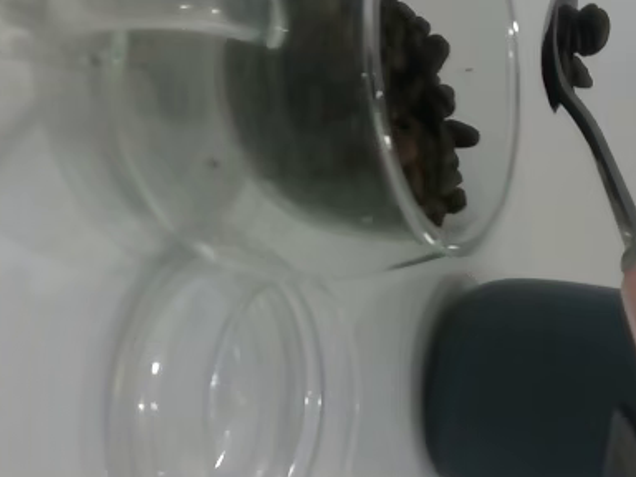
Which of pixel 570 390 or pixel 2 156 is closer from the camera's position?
pixel 2 156

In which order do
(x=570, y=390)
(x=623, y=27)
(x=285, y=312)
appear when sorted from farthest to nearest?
1. (x=623, y=27)
2. (x=570, y=390)
3. (x=285, y=312)

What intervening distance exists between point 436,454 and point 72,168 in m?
0.208

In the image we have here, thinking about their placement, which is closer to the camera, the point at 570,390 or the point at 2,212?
the point at 2,212

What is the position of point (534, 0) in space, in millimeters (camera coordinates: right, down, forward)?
(109, -120, 511)

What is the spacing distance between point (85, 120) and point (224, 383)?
0.086 meters

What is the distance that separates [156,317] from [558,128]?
0.345 metres

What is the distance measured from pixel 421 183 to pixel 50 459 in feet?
0.340

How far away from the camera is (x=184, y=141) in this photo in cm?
26.3

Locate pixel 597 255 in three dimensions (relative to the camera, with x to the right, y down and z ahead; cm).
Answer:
(16.6, 1.0, 60.1)

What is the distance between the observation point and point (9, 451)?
21.9cm

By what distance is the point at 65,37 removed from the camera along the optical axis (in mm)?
234

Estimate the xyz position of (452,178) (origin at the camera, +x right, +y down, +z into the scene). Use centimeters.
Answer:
(3.2, -1.4, 24.0)

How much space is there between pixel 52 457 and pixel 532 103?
34.7 cm

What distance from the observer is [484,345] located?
376 mm

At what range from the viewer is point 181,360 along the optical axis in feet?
0.875

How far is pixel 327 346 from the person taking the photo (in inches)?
12.97

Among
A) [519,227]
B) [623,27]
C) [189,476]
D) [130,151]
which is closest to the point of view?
[130,151]

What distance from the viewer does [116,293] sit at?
0.247 meters

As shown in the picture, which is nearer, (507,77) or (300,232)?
(507,77)

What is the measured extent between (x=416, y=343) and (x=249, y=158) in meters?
0.172

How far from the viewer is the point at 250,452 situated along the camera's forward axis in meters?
0.293

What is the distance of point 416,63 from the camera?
0.247 metres
